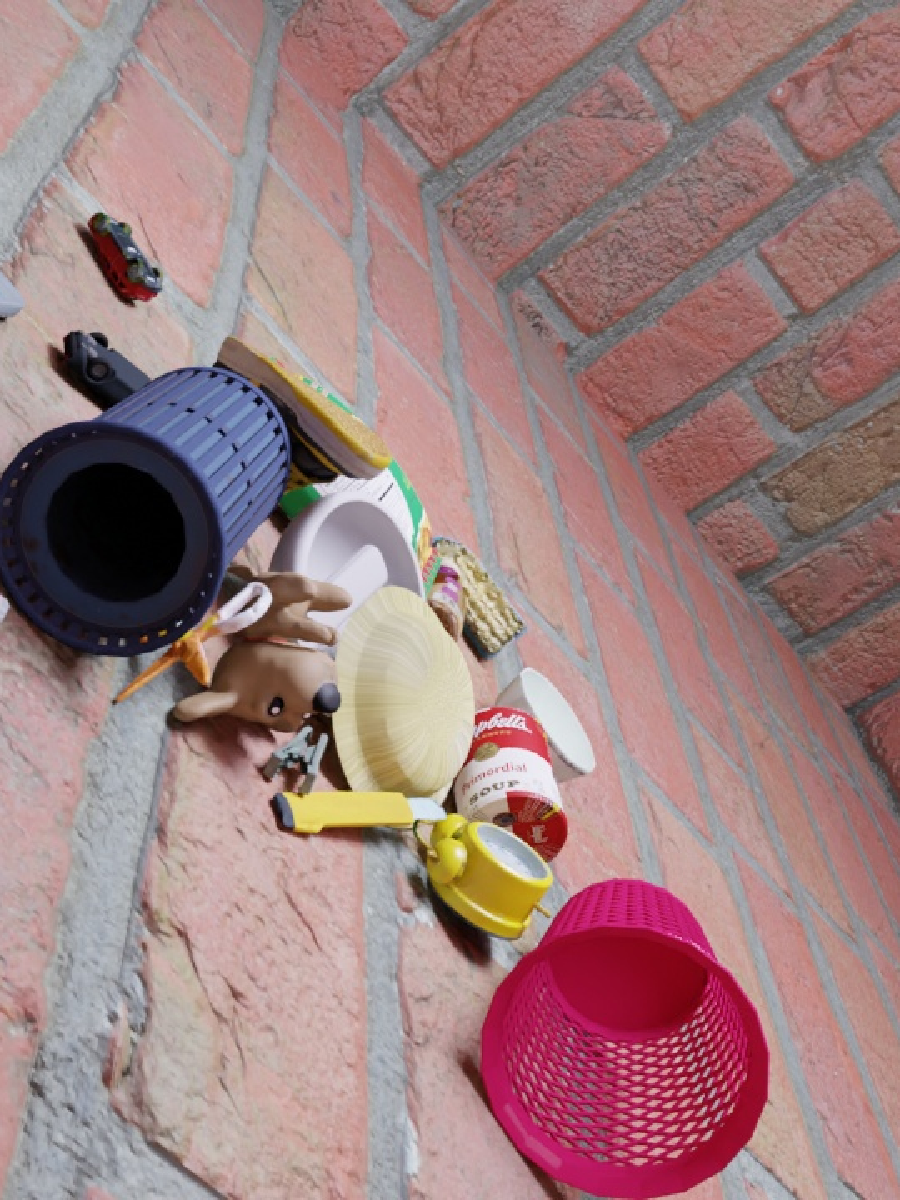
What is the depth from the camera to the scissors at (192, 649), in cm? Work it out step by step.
Edges: (121, 702), (256, 581)
Physical size parallel to the image plane ≈ 11.3 cm
Size in the image = √((256 - 121)² + (702 - 581)²) = 181 px
Focal length ≈ 1530 px
Distance from the camera = focal length × physical size / size in the image = 1530 × 11.3 / 181 = 95.5 cm
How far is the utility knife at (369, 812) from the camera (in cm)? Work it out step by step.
Edges: (274, 814), (443, 809)
Physical size parallel to the image plane ≈ 11.9 cm
Size in the image = √((443 - 274)² + (814 - 809)²) = 169 px
Distance from the camera = focal length × physical size / size in the image = 1530 × 11.9 / 169 = 107.7 cm
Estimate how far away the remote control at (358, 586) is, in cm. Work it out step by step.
Edges: (380, 549), (301, 647)
Physical size parallel to the image plane ≈ 9.0 cm
Size in the image = √((380 - 301)² + (647 - 549)²) = 126 px
Distance from the camera = focal length × physical size / size in the image = 1530 × 9.0 / 126 = 109.3 cm
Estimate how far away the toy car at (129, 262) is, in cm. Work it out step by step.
Edges: (91, 216), (152, 299)
Physical size parallel to the image plane ≈ 9.1 cm
Size in the image = √((152 - 91)² + (299 - 216)²) = 103 px
Distance from the camera = focal length × physical size / size in the image = 1530 × 9.1 / 103 = 135.2 cm
